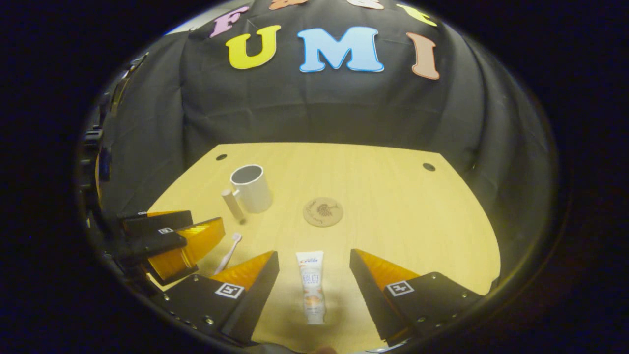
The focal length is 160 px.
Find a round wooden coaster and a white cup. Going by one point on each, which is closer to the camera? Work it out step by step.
Round wooden coaster: at (322, 209), depth ≈ 35.9 cm
White cup: at (252, 188), depth ≈ 30.2 cm
Depths: 30.2 < 35.9
Closer to the camera: white cup
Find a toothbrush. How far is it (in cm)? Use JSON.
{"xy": [237, 237], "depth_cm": 29.4}
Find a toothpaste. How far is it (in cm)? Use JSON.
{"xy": [308, 258], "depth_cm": 25.6}
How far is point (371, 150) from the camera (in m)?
0.601
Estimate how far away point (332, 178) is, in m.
0.458
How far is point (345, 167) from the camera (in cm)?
50.4
